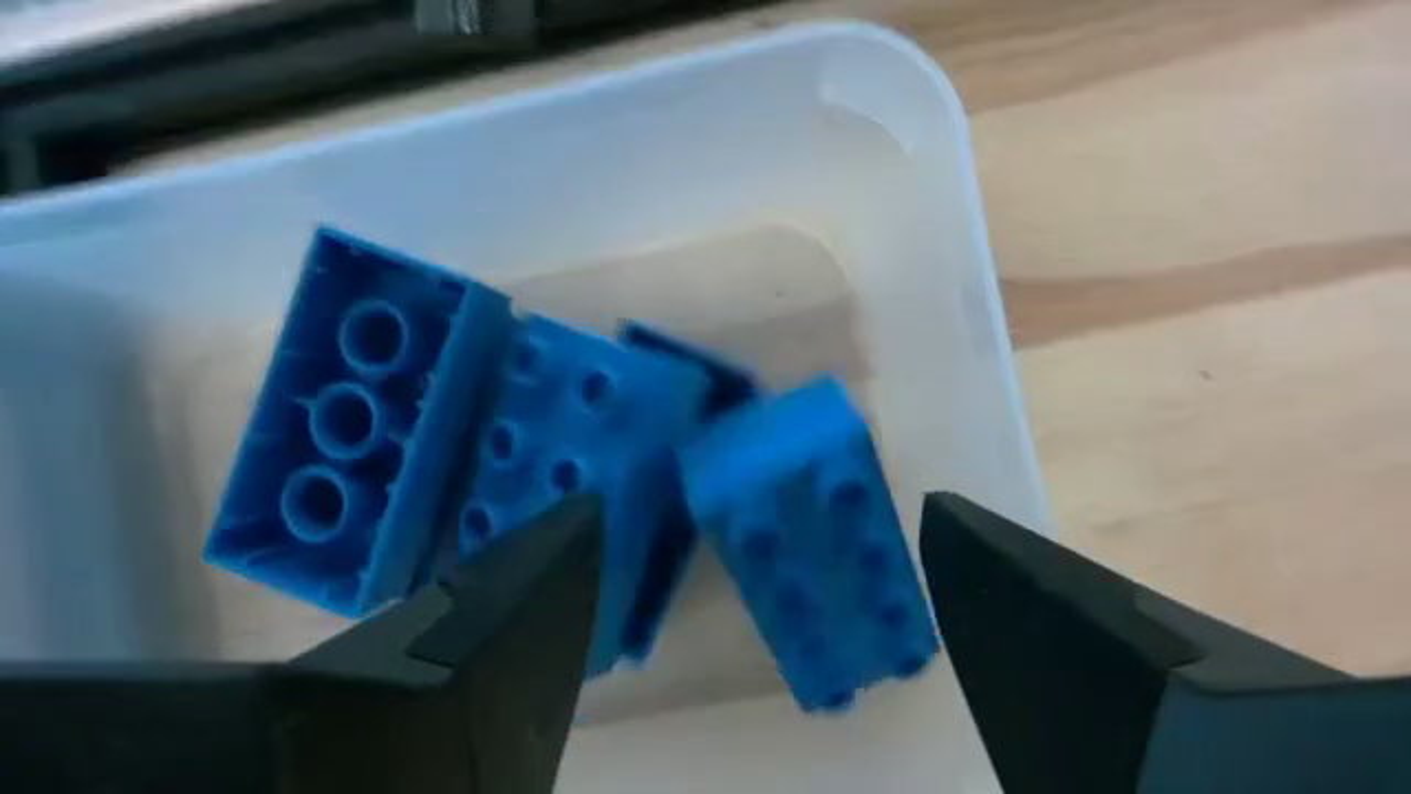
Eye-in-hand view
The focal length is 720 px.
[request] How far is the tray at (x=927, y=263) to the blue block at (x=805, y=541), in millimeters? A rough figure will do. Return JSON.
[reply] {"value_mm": 83}
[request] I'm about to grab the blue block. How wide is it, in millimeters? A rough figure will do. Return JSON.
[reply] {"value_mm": 29}
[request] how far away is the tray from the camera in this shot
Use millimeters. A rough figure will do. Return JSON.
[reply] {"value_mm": 168}
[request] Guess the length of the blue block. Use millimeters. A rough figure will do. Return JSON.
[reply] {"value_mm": 53}
